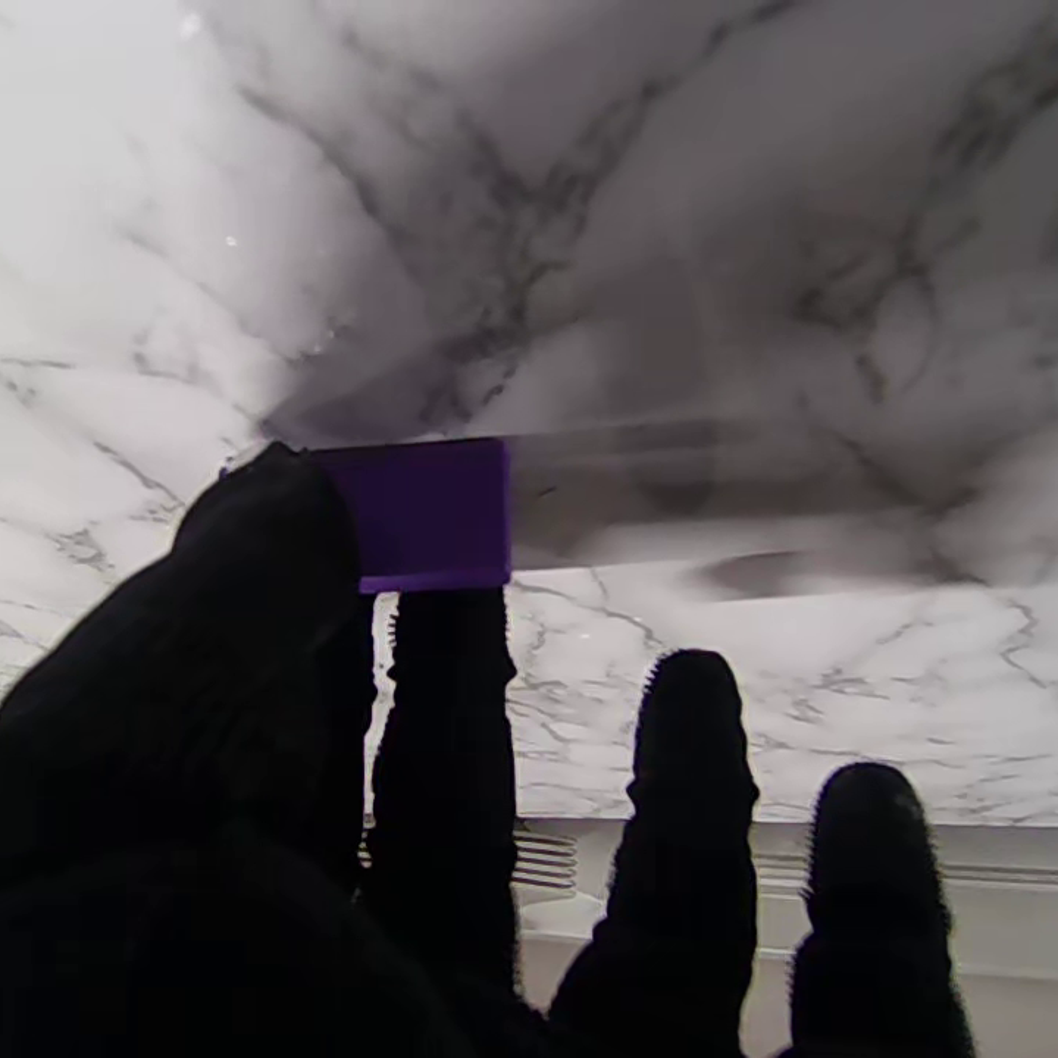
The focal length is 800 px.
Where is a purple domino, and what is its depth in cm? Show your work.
Pixel: (429, 513)
Edge pixels: (408, 444), (418, 591)
Apparent size = sqrt((418 - 408)**2 + (591 - 444)**2) = 147 px
True size ~ 2.1 cm
Depth = focal length * true size / apparent size = 800 * 2.1 / 147 = 11.4 cm
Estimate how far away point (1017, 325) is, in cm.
8.8
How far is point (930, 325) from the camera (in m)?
0.088
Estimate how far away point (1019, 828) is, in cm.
41.7
